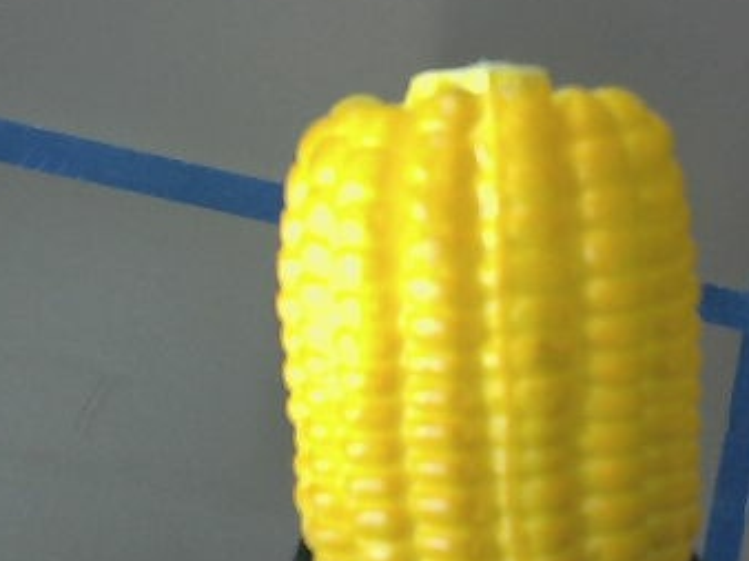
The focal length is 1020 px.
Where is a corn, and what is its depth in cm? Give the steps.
Location: (490, 298)
Opposite edges: (289, 396), (696, 396)
Apparent size = 696 - 289 = 407 px
Actual size ≈ 4.8 cm
Distance from the camera = focal length * actual size / apparent size = 1020 * 4.8 / 407 = 12.0 cm
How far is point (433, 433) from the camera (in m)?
0.111
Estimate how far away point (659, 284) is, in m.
0.115
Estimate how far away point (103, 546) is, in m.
0.233
